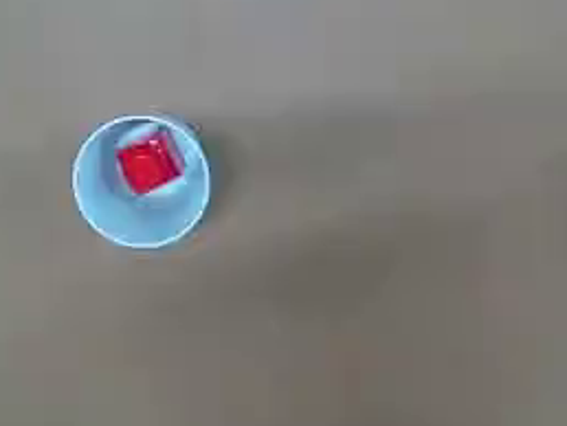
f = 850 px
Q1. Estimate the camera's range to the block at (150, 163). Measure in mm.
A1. 511 millimeters

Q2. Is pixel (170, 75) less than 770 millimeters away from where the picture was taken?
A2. Yes

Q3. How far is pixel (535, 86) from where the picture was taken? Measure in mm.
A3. 559 millimeters

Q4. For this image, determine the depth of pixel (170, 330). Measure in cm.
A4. 59.2 centimeters

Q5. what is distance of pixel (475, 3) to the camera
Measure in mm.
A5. 543 millimeters

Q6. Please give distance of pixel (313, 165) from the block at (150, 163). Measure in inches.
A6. 4.5 inches

